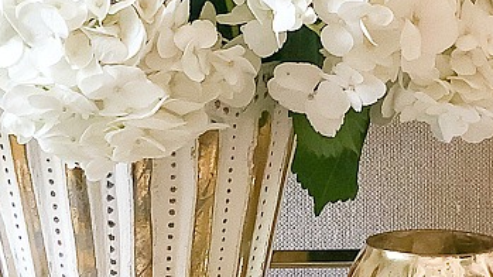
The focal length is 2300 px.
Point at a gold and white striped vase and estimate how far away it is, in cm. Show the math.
Position in the image: (136, 253)
Endpoints: (3, 274), (274, 233)
Size in the image = sqrt((274 - 3)^2 + (274 - 233)^2) = 274 px
True size: about 13.3 cm
Distance = focal length * true size / size in the image = 2300 * 13.3 / 274 = 111.6 cm
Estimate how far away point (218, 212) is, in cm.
112.5
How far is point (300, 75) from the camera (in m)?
1.082
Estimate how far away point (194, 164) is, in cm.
110.9
